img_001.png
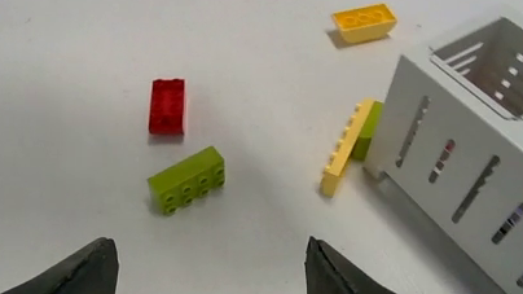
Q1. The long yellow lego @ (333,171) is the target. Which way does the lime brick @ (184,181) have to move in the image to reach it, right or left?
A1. right

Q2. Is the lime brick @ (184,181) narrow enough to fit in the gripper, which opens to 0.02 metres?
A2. no

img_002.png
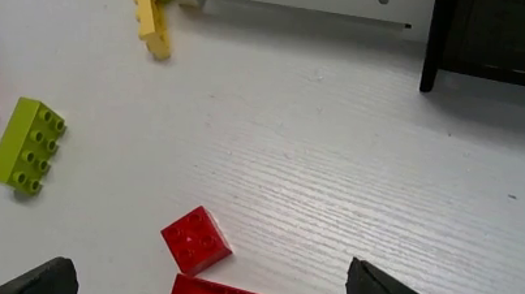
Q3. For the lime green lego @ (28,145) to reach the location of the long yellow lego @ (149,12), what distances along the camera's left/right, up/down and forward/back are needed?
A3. right by 0.086 metres, then up by 0.093 metres, then back by 0.002 metres

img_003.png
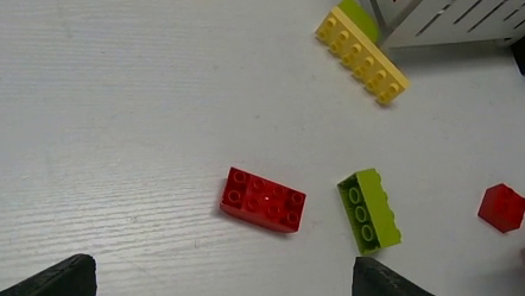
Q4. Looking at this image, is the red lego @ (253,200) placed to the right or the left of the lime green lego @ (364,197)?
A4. left

